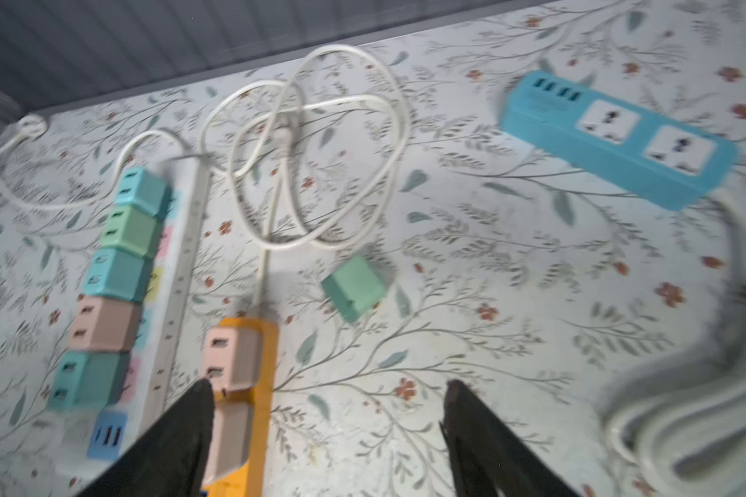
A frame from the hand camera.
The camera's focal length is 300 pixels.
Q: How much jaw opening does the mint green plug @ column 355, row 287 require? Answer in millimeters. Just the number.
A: 45
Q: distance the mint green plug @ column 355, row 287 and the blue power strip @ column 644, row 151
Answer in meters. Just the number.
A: 0.259
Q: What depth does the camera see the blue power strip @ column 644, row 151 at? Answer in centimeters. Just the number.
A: 24.1
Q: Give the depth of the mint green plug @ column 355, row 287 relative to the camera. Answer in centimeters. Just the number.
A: 25.8
